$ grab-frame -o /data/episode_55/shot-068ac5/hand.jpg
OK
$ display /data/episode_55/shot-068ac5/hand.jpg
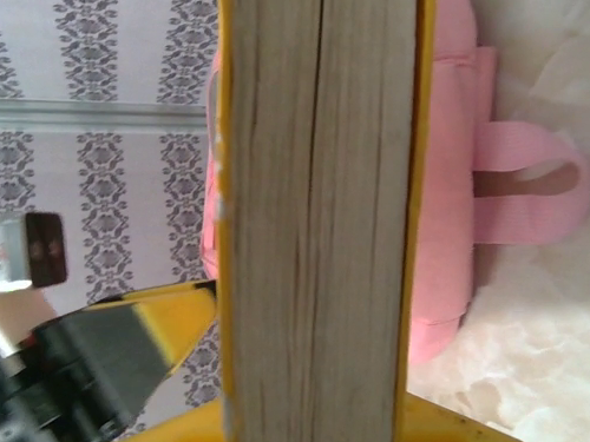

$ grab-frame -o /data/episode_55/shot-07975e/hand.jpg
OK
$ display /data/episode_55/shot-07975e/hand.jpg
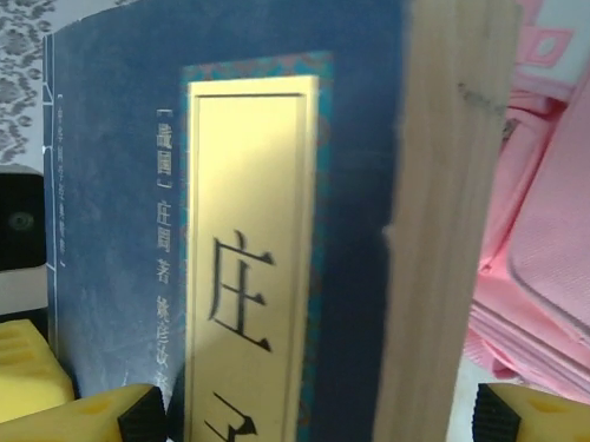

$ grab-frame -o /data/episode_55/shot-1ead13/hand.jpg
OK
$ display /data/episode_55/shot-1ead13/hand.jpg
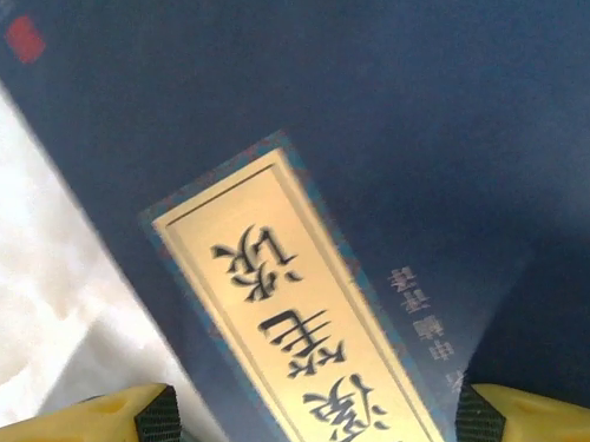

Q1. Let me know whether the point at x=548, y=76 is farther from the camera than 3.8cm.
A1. Yes.

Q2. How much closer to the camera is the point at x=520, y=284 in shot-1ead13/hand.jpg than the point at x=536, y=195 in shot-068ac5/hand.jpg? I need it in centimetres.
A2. 13.0

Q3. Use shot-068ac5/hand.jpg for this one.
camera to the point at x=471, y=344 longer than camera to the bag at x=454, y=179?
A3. Yes.

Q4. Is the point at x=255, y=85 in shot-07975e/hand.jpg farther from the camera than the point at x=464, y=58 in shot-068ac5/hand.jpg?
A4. No.

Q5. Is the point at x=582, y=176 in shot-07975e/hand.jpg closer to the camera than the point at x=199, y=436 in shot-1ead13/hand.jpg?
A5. No.

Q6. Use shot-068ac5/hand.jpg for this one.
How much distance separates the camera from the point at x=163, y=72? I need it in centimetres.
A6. 72.0

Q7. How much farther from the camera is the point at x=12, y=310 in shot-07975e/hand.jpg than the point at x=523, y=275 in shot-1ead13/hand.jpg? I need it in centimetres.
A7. 10.5

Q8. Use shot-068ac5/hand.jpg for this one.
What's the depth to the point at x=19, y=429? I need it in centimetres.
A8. 22.8

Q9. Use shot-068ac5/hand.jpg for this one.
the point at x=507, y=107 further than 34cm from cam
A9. No.

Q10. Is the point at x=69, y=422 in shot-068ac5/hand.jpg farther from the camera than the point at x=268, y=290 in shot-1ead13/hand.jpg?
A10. Yes.

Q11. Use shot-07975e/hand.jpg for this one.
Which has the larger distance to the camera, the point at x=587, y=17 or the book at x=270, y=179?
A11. point at x=587, y=17

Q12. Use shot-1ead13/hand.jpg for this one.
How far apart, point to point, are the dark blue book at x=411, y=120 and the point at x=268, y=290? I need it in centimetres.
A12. 4.3

